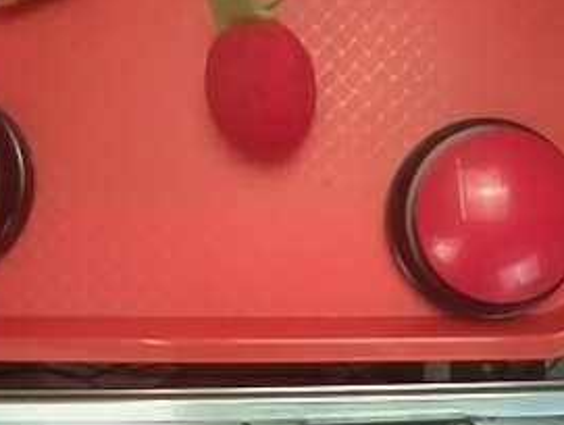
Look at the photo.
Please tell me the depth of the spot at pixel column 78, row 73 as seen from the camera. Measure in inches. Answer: About 12 in
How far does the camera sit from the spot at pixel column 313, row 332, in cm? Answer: About 29 cm
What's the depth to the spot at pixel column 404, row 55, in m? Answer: About 0.31 m
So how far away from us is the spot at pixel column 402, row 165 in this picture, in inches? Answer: About 12 in
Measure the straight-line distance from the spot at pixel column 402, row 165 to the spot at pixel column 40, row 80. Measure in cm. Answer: About 17 cm
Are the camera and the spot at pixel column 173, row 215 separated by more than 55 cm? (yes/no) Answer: No
